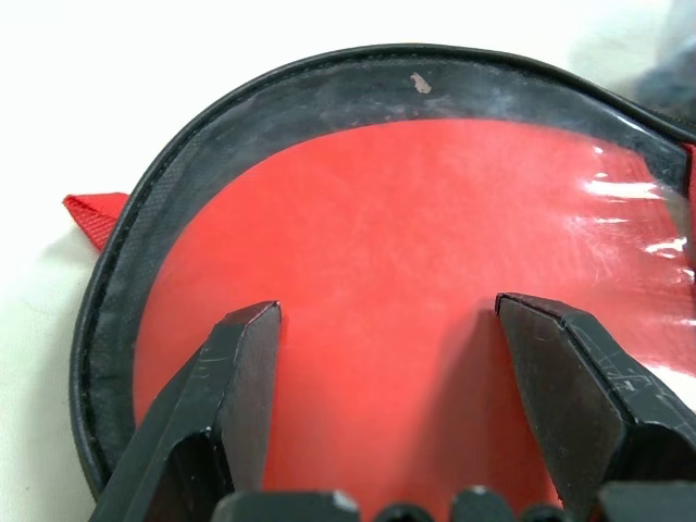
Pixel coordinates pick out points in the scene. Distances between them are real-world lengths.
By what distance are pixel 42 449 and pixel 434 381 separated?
3.56 inches

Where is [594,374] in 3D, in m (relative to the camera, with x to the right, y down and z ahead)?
(0.038, 0.017, 0.066)

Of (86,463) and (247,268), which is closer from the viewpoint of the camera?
(86,463)

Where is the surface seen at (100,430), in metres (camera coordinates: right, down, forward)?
(-0.053, 0.036, 0.091)

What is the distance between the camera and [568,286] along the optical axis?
0.115 meters

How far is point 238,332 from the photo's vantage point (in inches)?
3.14

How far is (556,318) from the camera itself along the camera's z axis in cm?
7.8

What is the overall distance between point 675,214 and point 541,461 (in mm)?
88

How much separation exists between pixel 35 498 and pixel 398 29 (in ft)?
0.645

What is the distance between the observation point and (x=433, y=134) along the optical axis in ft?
0.445

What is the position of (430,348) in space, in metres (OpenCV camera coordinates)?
(0.020, 0.021, 0.105)

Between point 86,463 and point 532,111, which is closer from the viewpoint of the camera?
point 86,463

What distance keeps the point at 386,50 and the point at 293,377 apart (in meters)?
0.111

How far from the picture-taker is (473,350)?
10.6 centimetres

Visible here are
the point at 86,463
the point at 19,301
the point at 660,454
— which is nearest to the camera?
the point at 660,454

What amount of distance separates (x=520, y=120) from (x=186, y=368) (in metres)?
0.128

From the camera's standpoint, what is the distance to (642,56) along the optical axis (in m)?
0.178

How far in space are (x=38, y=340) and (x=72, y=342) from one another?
0.062 ft

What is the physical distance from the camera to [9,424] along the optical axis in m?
0.098

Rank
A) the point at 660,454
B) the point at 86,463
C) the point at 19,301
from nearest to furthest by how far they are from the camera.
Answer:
the point at 660,454 → the point at 86,463 → the point at 19,301

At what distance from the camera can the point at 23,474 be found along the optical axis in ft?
0.304

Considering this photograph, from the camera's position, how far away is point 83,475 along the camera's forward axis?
9.1 centimetres

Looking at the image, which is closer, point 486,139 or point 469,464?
point 469,464
